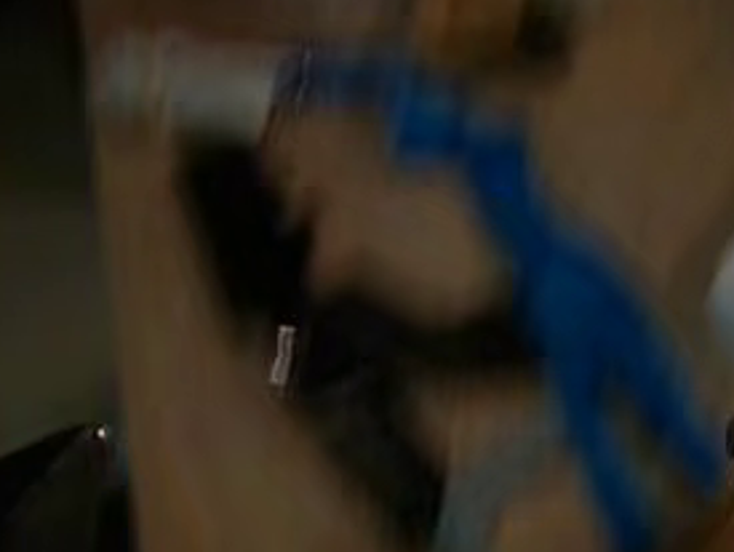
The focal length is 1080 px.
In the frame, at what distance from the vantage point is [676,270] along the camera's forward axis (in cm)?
26.2

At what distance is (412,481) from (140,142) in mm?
160

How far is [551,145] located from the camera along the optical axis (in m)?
0.300

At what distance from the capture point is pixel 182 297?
28.8 cm

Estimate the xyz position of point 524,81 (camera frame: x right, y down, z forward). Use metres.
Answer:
(0.046, -0.057, 0.319)

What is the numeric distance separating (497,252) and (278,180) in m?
0.071

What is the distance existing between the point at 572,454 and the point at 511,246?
6.6 cm

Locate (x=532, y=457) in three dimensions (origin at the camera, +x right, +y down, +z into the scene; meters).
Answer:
(0.034, 0.038, 0.227)

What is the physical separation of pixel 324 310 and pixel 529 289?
5.1 centimetres

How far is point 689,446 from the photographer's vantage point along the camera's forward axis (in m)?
0.220

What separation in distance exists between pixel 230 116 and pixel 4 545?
26.0 cm

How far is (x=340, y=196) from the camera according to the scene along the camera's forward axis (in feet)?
0.983

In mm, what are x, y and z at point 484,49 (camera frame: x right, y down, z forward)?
(35, -68, 327)

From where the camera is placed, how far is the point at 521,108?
0.311 meters

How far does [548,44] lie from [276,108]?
0.084 metres

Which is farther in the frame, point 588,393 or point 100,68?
point 100,68

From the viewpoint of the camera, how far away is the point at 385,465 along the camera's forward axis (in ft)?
0.769

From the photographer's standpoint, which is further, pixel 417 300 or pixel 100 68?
pixel 100 68

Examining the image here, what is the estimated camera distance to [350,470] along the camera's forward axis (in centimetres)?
23.7

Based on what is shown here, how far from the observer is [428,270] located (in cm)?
27.5

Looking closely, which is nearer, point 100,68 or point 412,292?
point 412,292
